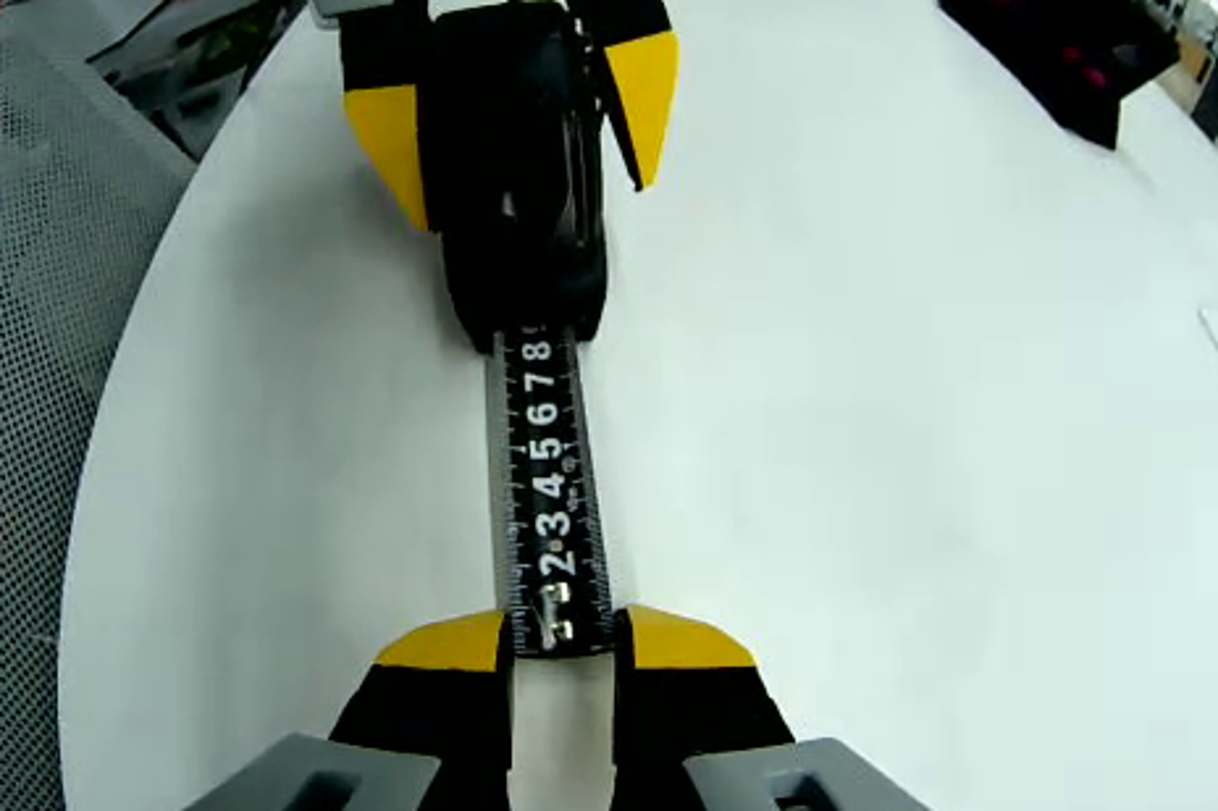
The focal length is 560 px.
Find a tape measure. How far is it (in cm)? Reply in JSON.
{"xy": [555, 581], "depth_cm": 11.7}
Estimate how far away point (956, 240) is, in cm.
18.2
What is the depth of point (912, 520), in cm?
12.8
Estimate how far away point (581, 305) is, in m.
0.158
